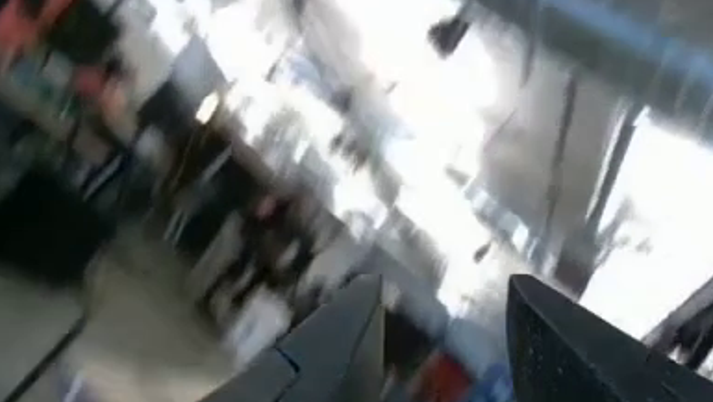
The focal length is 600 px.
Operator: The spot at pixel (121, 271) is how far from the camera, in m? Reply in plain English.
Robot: From the lens, the spot at pixel (121, 271) is about 5.18m away.
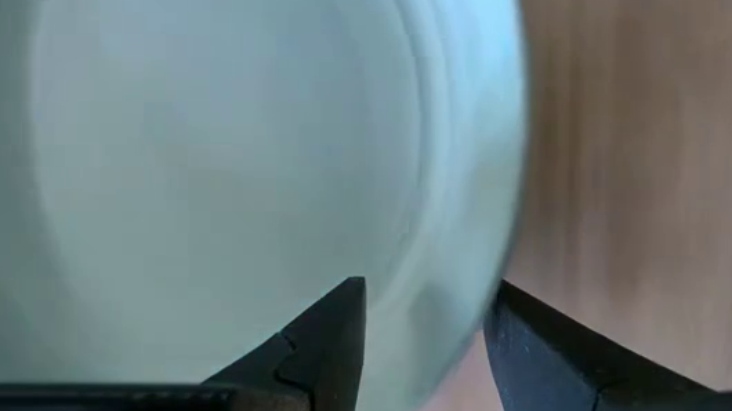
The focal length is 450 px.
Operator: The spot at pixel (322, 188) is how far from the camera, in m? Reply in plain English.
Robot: From the lens, the spot at pixel (322, 188) is about 0.13m away.
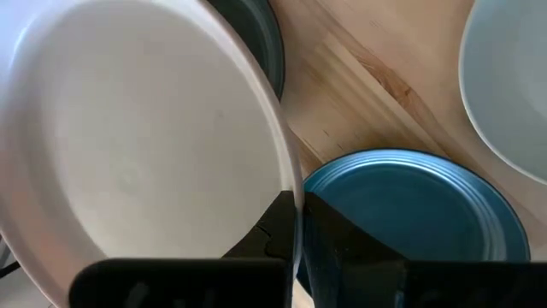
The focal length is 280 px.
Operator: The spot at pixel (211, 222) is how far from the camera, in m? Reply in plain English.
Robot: From the lens, the spot at pixel (211, 222) is about 0.14m away.
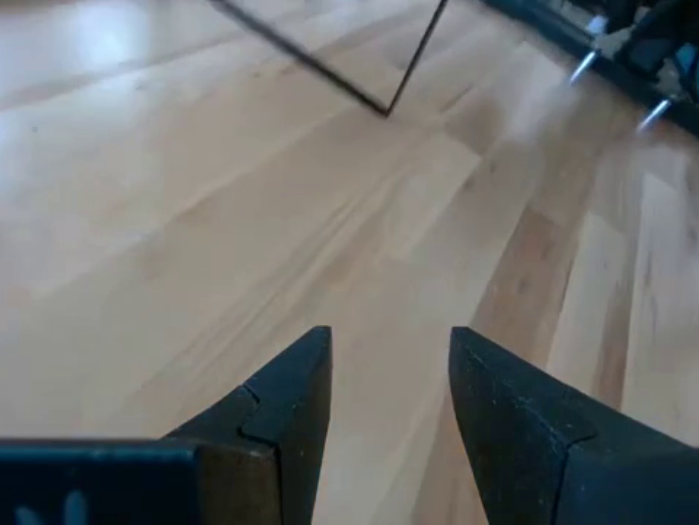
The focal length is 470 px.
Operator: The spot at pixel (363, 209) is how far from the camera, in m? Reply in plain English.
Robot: From the lens, the spot at pixel (363, 209) is about 0.26m away.
